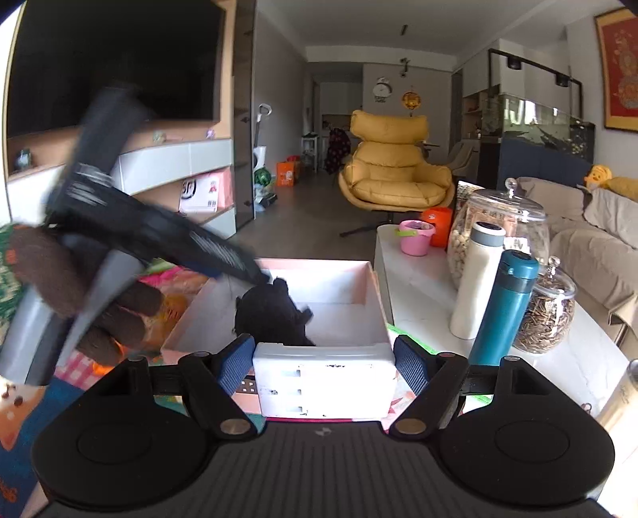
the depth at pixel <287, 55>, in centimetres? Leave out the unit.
359.4
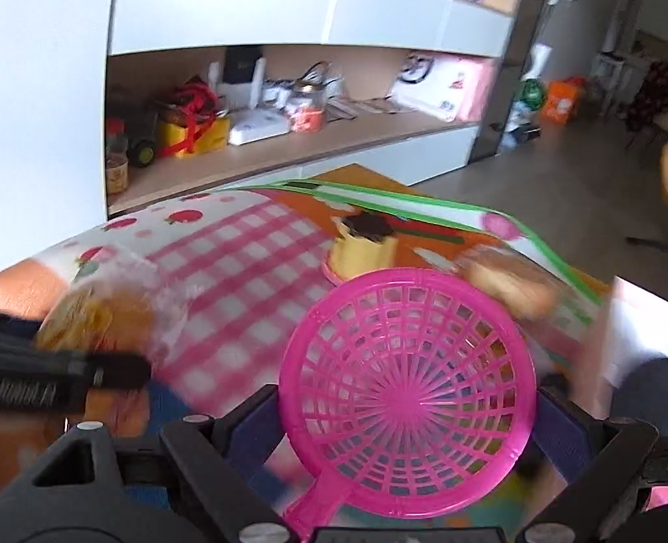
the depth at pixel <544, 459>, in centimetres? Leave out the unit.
22.2
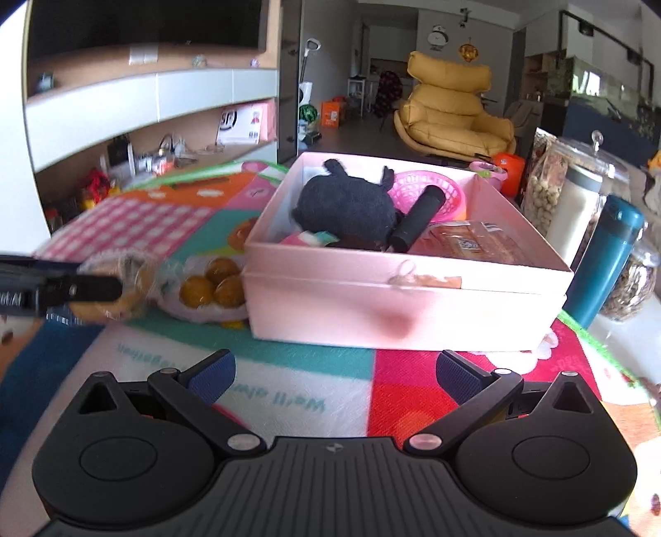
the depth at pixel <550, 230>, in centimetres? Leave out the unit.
42.1
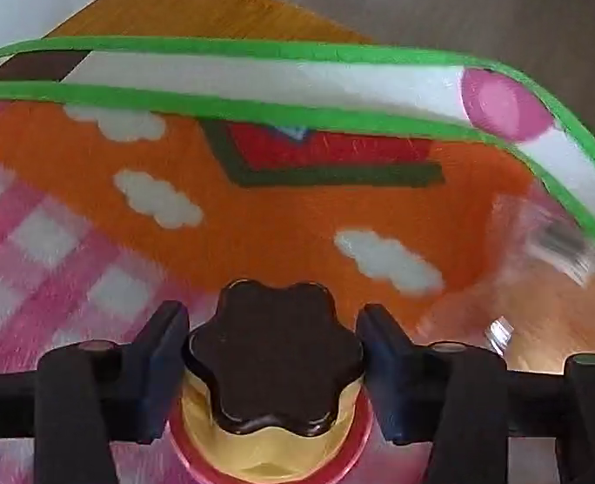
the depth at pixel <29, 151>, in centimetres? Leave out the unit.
21.0
